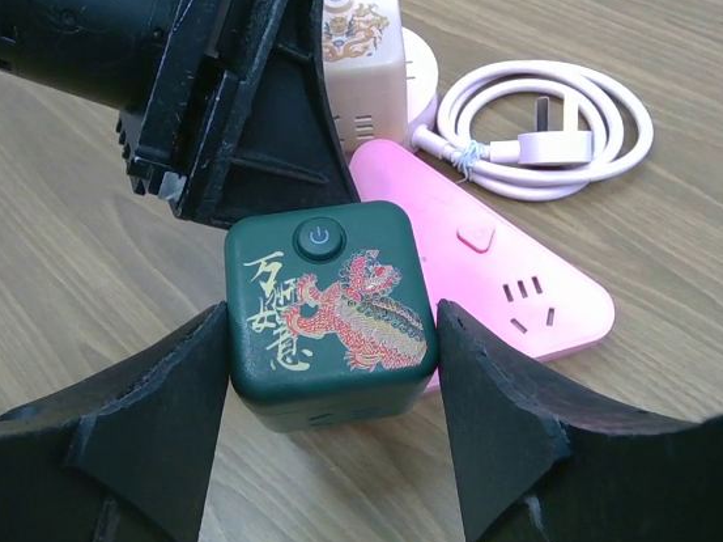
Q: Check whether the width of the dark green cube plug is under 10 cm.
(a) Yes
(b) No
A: a
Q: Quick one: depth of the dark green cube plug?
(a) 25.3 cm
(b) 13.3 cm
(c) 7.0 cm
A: b
